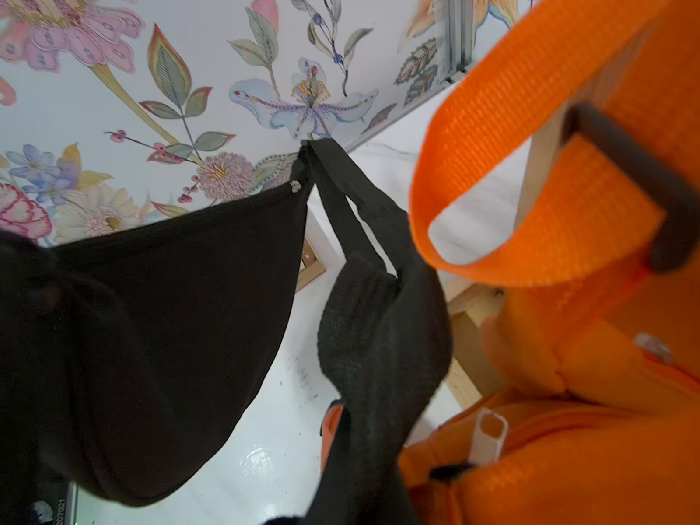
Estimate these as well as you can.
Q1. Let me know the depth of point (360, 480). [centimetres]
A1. 6.5 cm.

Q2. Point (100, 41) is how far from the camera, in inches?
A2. 12.6 in.

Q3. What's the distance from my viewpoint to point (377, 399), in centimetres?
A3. 7.1 cm.

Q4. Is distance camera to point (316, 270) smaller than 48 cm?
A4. Yes.

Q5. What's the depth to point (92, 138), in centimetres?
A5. 37.6 cm.

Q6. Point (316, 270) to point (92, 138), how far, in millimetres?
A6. 326 mm.

